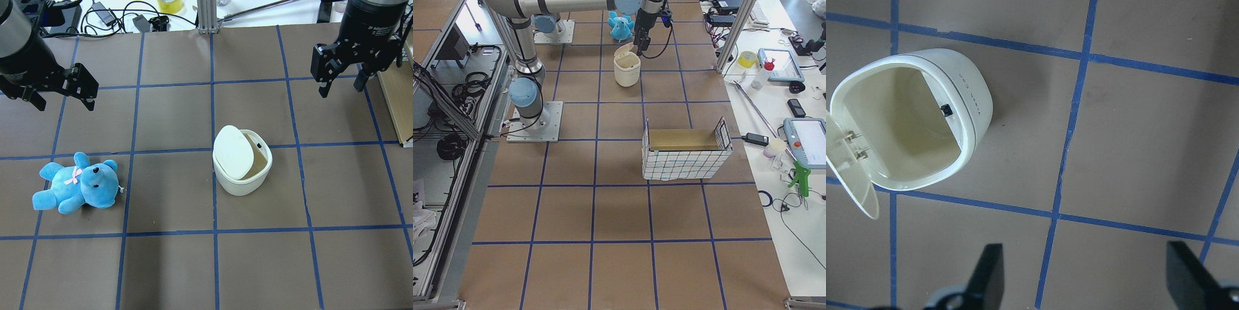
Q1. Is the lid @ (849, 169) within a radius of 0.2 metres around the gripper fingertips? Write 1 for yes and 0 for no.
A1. 0

